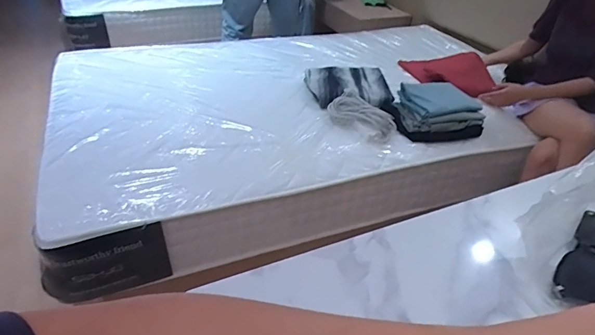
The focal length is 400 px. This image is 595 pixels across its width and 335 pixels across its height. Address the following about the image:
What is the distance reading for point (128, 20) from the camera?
2.29 meters

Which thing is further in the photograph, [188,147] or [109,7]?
[109,7]

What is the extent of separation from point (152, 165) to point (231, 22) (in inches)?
55.81

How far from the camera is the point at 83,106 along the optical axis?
1.37 metres

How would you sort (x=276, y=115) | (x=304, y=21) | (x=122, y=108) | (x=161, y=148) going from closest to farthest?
(x=161, y=148) < (x=122, y=108) < (x=276, y=115) < (x=304, y=21)

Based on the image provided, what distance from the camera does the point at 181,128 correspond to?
1324 millimetres

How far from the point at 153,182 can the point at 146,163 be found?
6.2 centimetres

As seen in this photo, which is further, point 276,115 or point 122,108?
point 276,115

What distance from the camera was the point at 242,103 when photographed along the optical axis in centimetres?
158.6

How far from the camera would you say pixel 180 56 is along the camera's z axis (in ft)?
5.46

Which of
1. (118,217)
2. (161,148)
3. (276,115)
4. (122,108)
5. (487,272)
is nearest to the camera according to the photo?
(487,272)

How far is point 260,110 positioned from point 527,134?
101.3 cm

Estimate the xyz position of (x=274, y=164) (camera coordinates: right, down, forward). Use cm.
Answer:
(-6.8, -1.0, 117.3)

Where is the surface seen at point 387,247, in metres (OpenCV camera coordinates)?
(0.090, 0.080, 0.399)

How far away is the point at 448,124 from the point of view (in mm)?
1360

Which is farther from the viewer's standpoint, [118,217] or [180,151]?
[180,151]

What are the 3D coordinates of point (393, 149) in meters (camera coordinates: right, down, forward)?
(0.310, -0.058, 1.289)

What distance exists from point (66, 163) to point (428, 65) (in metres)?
1.42

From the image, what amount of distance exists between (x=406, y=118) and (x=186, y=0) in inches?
70.17

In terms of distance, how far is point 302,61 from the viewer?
182.2 cm

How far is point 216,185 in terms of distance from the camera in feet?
3.63

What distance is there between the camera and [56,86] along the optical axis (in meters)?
1.50

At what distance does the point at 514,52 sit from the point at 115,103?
1.61 meters
